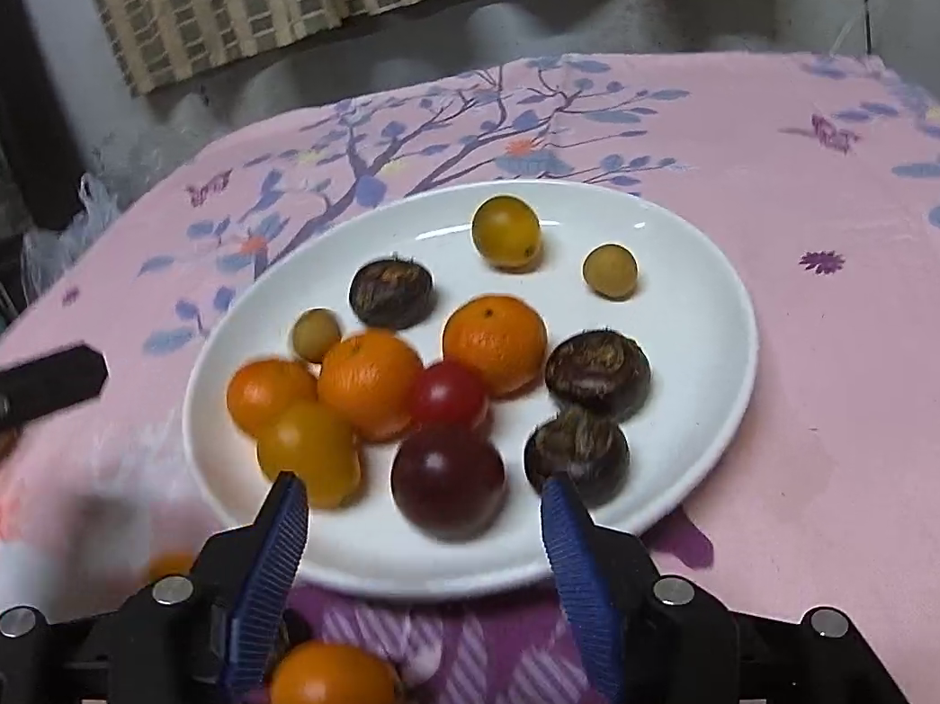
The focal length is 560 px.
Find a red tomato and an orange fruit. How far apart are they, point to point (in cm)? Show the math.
Red tomato: pixel (450, 391), depth ≈ 20.1 cm
Orange fruit: pixel (370, 370), depth ≈ 21.4 cm
Difference across the image ≈ 3.1 cm
Depth difference = 21.4 - 20.1 = 1.3 cm
Total distance = √(difference across the image² + depth difference²) = √(3.1² + 1.3²) = 3.4 cm
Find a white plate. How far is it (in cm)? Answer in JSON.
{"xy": [690, 314], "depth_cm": 22.7}
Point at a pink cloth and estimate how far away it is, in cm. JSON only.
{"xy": [864, 501], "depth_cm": 14.5}
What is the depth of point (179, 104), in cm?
122.0
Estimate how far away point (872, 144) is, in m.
0.307
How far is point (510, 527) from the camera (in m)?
0.184
